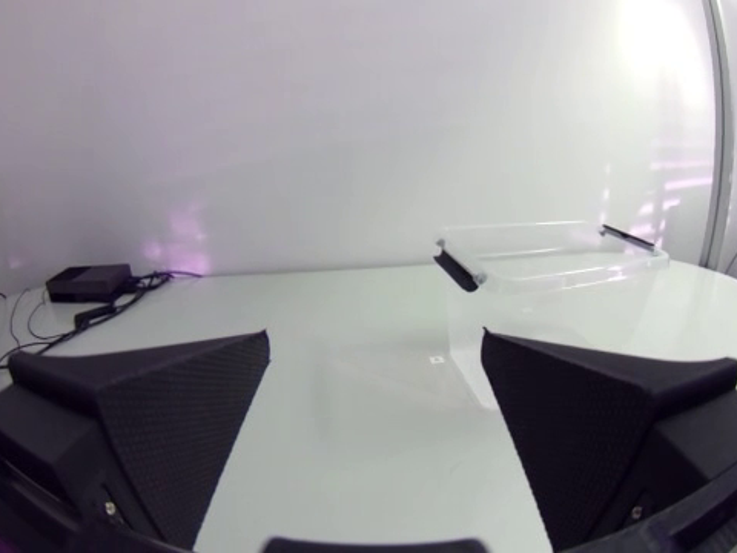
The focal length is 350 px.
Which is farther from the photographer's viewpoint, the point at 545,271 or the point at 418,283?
the point at 418,283

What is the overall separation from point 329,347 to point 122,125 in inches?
28.75

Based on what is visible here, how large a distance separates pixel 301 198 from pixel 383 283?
0.863ft

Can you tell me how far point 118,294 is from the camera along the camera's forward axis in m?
0.67

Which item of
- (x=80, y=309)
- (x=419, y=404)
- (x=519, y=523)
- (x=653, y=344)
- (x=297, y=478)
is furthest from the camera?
(x=80, y=309)

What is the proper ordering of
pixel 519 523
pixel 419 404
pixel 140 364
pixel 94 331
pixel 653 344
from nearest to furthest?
pixel 140 364
pixel 519 523
pixel 419 404
pixel 653 344
pixel 94 331

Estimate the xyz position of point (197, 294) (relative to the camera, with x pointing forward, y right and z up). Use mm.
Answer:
(698, -374, -44)

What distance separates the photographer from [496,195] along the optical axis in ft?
2.62

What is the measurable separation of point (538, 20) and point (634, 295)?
73.7 cm

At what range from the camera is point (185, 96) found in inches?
25.08

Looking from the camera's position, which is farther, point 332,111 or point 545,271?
point 332,111

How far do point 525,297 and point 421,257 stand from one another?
1.807ft

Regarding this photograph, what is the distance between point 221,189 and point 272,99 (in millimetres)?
236

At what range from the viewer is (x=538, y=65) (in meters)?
0.68

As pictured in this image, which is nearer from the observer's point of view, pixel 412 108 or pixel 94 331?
pixel 94 331

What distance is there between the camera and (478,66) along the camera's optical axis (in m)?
0.67

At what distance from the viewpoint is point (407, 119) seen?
71.2cm

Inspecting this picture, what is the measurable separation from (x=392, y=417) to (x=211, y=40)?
816 mm

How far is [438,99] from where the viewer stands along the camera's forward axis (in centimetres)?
70.0

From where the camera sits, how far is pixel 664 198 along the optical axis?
2.785 feet

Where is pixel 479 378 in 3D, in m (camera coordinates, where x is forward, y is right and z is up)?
(0.429, 0.145, -0.136)

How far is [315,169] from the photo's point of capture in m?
0.74

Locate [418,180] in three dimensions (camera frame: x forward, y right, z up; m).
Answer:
(0.767, 0.114, 0.218)
